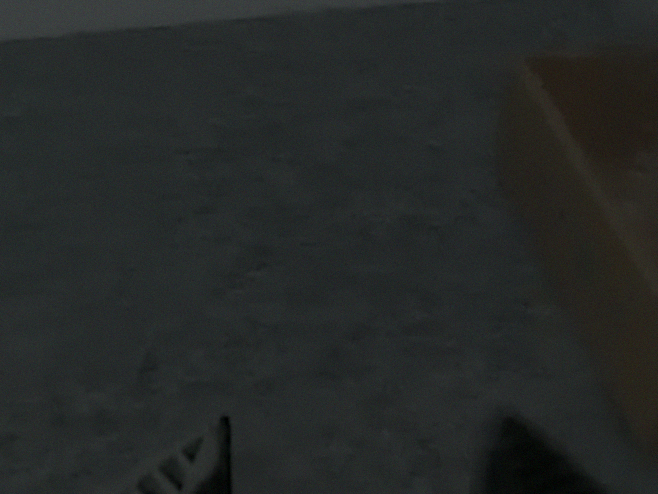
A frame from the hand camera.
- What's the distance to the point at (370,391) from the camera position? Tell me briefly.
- It's 27.1 cm away.
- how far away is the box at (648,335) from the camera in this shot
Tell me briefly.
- I'd estimate 24.8 cm.
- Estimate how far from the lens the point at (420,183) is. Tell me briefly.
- That's 33.5 cm.
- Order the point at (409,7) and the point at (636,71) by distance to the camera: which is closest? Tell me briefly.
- The point at (636,71).
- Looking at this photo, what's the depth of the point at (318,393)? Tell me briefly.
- Approximately 27.0 cm.
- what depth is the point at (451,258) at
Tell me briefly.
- The depth is 30.9 cm.
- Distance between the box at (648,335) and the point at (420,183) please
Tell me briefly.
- Just about 11.1 cm.
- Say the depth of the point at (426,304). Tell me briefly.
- Estimated at 29.4 cm.
